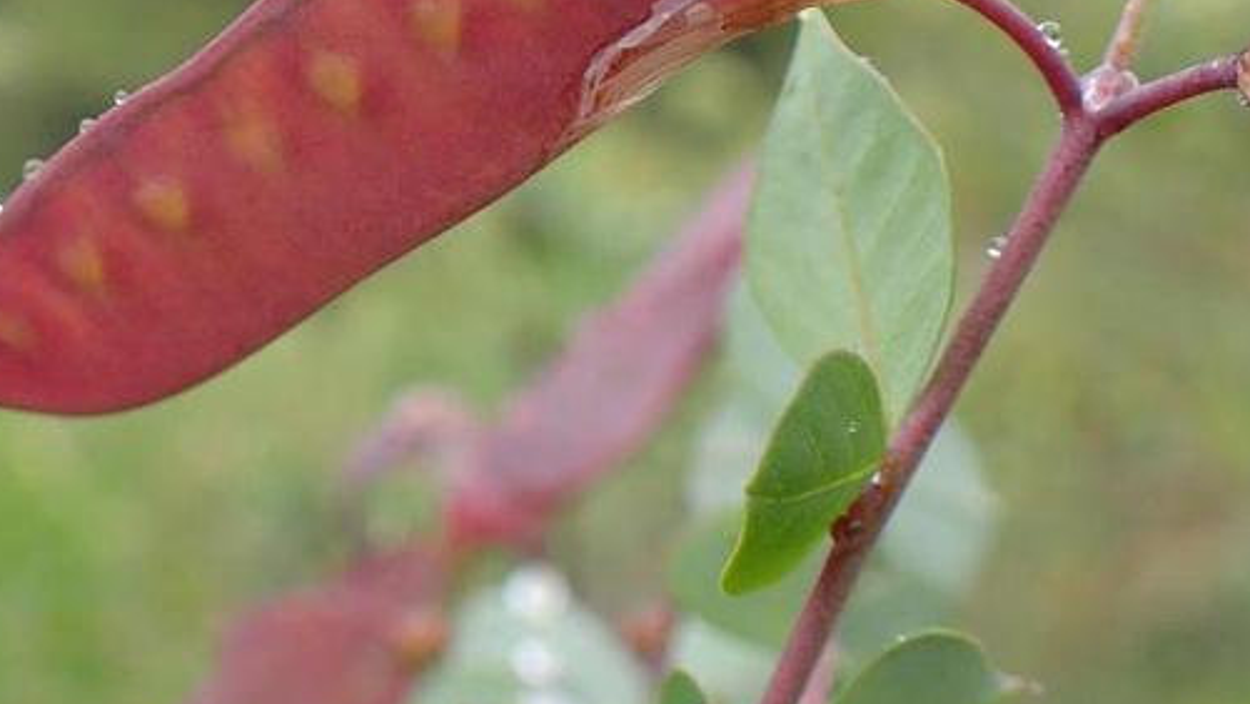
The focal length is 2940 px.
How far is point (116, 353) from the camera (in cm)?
9.5
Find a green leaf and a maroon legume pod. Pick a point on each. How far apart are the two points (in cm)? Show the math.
Green leaf: at (852, 220), depth ≈ 10.5 cm
Maroon legume pod: at (360, 133), depth ≈ 9.2 cm
Gap in the image plane ≈ 1.7 cm
Depth gap = 10.5 - 9.2 = 1.3 cm
Total distance = √(gap in the image plane² + depth gap²) = √(1.7² + 1.3²) = 2.1 cm
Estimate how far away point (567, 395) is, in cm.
17.3
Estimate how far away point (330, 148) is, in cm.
9.2
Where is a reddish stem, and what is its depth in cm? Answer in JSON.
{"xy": [1166, 93], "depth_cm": 8.9}
